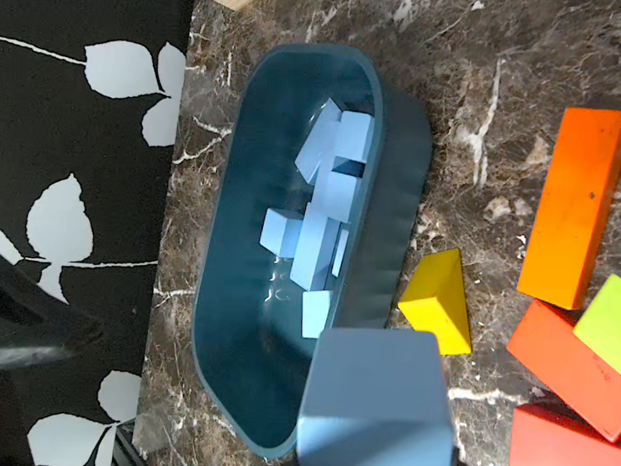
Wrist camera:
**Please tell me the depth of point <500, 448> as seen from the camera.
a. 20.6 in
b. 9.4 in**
b. 9.4 in

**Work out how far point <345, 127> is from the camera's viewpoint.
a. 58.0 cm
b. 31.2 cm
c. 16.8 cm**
b. 31.2 cm

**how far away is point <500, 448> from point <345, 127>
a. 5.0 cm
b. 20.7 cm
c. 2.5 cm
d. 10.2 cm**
b. 20.7 cm

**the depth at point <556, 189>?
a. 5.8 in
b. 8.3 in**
b. 8.3 in

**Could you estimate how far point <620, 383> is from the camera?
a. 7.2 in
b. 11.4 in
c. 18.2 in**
a. 7.2 in

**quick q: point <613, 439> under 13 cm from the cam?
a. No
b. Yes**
a. No

